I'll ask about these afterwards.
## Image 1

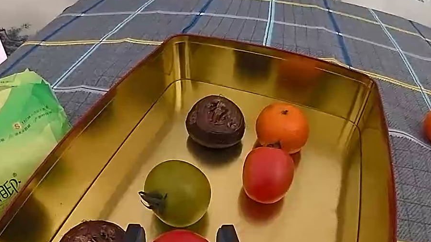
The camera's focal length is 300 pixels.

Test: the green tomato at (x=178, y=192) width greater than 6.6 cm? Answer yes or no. no
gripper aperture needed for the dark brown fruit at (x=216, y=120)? 4.2 cm
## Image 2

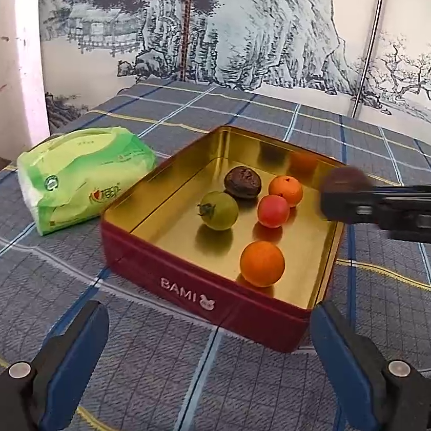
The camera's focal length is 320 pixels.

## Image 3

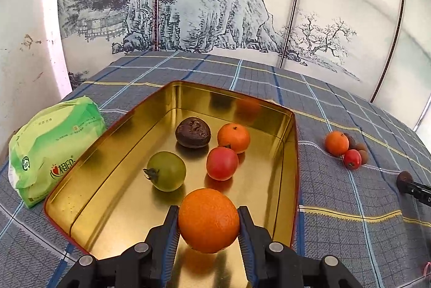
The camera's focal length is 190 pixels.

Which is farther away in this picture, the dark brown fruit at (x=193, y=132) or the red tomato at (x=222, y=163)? the dark brown fruit
